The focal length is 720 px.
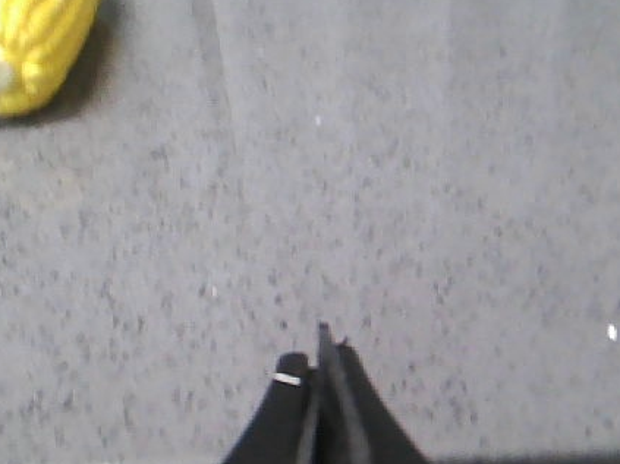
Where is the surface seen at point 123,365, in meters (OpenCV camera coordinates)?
(-0.050, 0.036, 0.196)

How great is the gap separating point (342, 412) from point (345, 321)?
0.367ft

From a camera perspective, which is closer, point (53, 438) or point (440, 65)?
point (53, 438)

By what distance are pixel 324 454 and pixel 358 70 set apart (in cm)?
26.5

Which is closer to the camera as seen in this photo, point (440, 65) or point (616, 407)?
point (616, 407)

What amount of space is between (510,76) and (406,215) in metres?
0.114

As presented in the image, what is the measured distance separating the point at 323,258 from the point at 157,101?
0.139 metres

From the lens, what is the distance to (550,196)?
24.3cm

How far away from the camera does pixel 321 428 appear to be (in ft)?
0.299

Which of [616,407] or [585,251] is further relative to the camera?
[585,251]

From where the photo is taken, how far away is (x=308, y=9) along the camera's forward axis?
1.330ft

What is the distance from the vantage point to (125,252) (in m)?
0.236

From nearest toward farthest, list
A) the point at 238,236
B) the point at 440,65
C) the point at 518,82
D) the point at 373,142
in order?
1. the point at 238,236
2. the point at 373,142
3. the point at 518,82
4. the point at 440,65

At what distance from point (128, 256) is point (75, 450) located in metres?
0.074

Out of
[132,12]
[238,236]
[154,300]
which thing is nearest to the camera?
[154,300]

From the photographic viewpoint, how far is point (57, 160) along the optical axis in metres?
0.289

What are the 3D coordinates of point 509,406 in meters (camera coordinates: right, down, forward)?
(0.048, 0.042, 0.177)

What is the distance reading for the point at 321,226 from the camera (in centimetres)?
24.0

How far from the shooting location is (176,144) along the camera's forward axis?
0.959 feet

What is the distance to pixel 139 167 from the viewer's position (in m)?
0.279

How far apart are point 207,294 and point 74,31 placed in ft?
0.588

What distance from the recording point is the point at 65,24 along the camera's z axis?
324mm

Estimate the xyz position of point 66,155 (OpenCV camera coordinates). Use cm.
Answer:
(-9.8, -3.1, 29.1)
